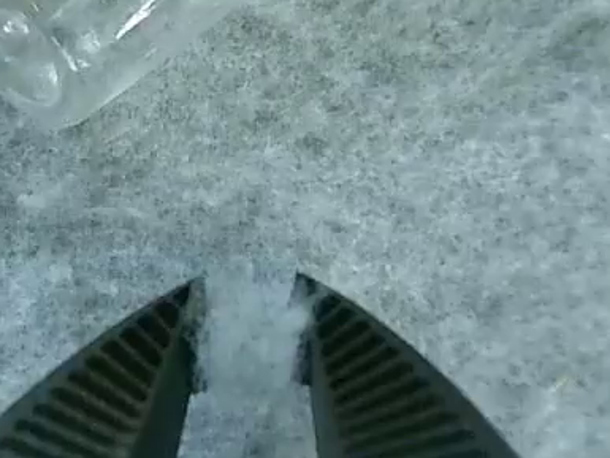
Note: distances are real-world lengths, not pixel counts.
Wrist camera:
Between the spot at pixel (x=81, y=222) and the spot at pixel (x=358, y=213), the distance is 5.6cm.
Measured from the camera, the spot at pixel (x=301, y=111) is 13.1cm away.
The spot at pixel (x=18, y=305) is at a depth of 14.5cm.
Looking through the camera, the spot at pixel (x=469, y=78) is about 12.6cm away.
The depth of the spot at pixel (x=563, y=452) is 12.7cm.
From the lens, the spot at pixel (x=358, y=213) is about 13.1cm away.
